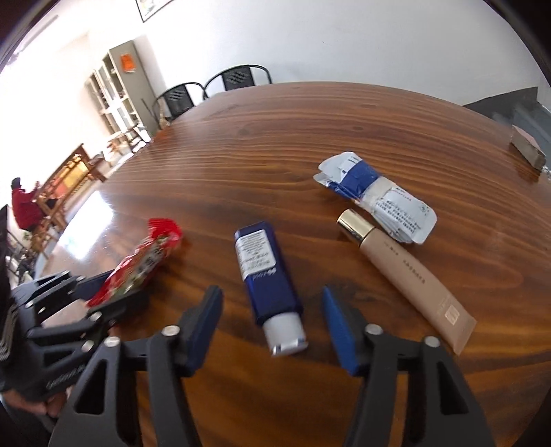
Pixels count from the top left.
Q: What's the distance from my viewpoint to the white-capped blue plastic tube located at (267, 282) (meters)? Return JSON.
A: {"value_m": 0.116}
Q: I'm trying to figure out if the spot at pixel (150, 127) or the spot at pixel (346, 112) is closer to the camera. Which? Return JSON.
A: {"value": "spot at pixel (346, 112)"}
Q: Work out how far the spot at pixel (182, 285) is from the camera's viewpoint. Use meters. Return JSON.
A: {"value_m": 0.152}
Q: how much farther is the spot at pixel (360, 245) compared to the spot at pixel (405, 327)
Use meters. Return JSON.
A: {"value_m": 0.030}
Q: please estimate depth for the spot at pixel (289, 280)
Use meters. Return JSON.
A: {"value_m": 0.116}
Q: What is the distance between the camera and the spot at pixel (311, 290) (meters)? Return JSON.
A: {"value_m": 0.130}
